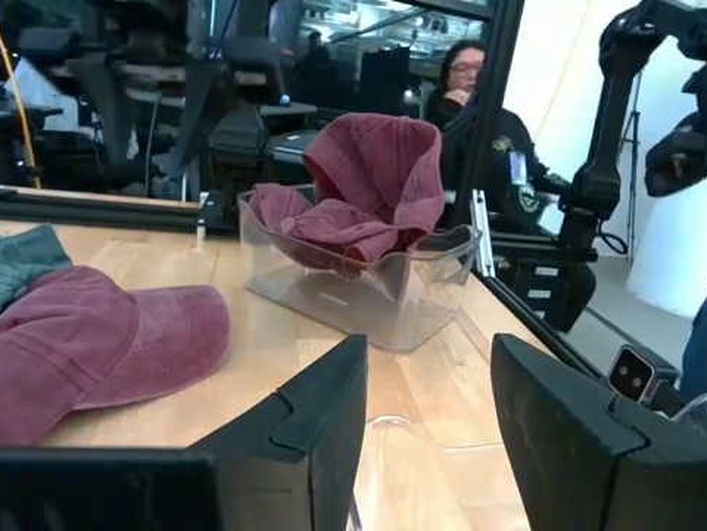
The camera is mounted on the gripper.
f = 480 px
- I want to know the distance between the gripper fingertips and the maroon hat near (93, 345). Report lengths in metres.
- about 0.31 m
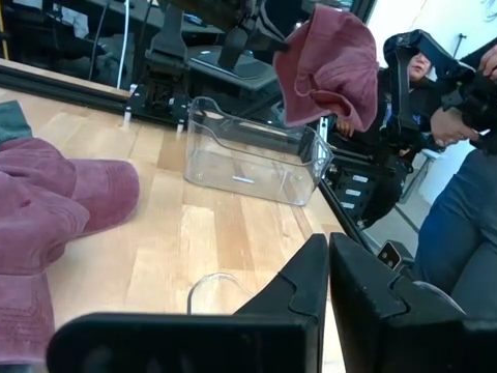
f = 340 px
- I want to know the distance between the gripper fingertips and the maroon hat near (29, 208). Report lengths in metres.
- about 0.32 m
